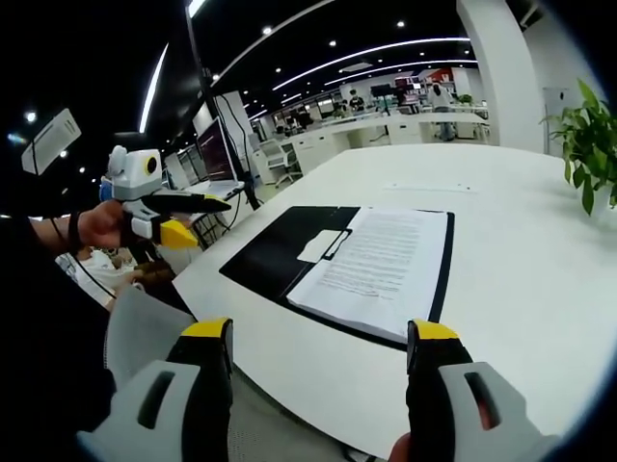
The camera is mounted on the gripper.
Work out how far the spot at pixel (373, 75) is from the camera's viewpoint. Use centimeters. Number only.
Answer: 458.4
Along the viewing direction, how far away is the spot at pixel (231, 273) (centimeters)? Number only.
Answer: 45.3
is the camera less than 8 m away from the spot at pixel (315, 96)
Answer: Yes
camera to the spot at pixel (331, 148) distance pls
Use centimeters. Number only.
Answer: 258.0
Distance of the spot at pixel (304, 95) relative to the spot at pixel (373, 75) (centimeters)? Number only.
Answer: 226.1
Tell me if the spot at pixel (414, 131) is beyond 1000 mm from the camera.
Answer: Yes
